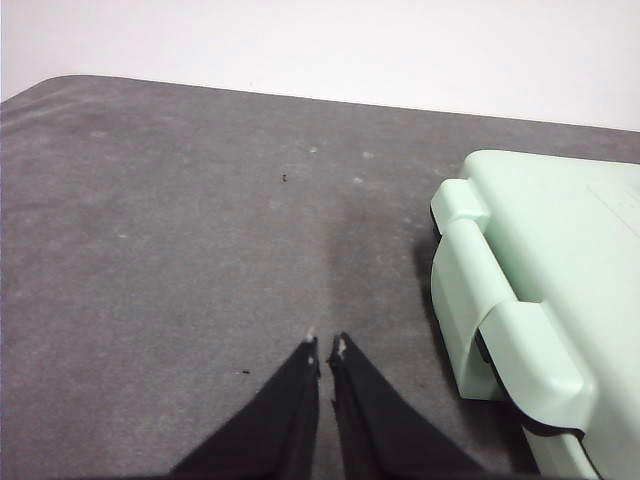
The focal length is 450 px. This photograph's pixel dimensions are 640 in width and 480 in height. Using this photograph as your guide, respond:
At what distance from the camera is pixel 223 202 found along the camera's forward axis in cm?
40.1

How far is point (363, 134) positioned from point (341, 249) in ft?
0.867

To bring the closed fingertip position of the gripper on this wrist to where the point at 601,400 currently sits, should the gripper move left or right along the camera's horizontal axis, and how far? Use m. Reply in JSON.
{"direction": "right", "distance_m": 0.098}

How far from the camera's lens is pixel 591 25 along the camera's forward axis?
62.4cm

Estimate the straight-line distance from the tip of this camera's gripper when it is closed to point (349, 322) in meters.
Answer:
0.174

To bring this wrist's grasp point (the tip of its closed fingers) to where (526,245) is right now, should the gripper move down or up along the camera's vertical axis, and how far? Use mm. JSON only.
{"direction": "up", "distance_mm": 27}

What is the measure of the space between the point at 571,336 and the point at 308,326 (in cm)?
15.2

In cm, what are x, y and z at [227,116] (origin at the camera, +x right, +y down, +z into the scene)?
(-12.8, -15.9, 58.1)

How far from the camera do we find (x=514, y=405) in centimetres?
18.2

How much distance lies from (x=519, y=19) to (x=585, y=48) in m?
0.109

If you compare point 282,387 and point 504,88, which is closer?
point 282,387

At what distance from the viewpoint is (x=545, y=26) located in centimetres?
62.4

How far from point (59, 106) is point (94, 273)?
0.341m

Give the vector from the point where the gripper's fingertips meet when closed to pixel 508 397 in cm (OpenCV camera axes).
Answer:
(7.3, 3.4, 6.3)

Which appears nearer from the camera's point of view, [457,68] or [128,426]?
[128,426]

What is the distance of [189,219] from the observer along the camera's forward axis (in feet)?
1.225

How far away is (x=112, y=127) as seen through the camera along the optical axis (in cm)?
50.9

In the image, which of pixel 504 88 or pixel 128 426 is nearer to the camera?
pixel 128 426

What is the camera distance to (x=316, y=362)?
4.42 inches

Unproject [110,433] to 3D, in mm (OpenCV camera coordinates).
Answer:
(-103, 92, 216)

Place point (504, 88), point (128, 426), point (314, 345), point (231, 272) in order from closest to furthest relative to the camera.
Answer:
point (314, 345)
point (128, 426)
point (231, 272)
point (504, 88)

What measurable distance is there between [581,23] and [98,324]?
2.264 ft

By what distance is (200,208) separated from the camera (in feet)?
1.275

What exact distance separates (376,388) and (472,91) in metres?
0.668

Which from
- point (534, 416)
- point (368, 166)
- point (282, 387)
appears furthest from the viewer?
point (368, 166)

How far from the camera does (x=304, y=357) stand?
105 mm

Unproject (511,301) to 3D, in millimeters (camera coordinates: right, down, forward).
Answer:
(84, 28, 208)
